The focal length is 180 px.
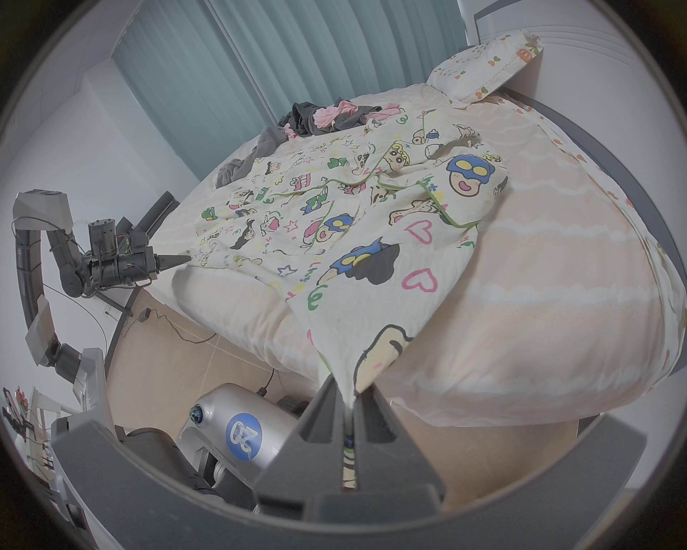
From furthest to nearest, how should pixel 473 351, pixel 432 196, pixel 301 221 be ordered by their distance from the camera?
pixel 301 221 > pixel 432 196 > pixel 473 351

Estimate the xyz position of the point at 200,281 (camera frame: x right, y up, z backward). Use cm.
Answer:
(-25.2, -1.1, -27.7)

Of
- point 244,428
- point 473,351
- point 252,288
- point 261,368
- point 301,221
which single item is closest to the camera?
point 473,351

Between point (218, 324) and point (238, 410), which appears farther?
point (238, 410)

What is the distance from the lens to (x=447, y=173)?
14.3cm

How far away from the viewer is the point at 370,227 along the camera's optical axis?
0.519 feet

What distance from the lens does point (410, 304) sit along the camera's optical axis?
0.09 m

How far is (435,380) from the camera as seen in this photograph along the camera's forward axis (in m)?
0.12

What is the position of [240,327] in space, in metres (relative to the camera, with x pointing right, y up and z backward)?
(-0.124, -0.063, -0.202)

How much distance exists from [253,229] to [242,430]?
0.39 meters

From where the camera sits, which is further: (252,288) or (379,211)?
(252,288)

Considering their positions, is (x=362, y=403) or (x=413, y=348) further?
(x=413, y=348)

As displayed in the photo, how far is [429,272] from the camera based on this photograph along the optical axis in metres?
0.10

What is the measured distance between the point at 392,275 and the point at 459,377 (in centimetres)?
9.2

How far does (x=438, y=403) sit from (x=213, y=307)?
0.974 feet

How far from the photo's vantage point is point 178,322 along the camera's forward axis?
95.9cm

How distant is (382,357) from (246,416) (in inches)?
15.72

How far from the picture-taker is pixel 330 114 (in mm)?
451

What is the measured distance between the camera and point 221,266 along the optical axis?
263 mm

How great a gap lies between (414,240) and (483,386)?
117mm

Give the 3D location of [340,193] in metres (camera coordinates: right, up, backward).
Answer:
(-0.004, 0.115, -0.246)

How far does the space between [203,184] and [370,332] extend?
137.1 centimetres

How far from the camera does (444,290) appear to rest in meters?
0.10
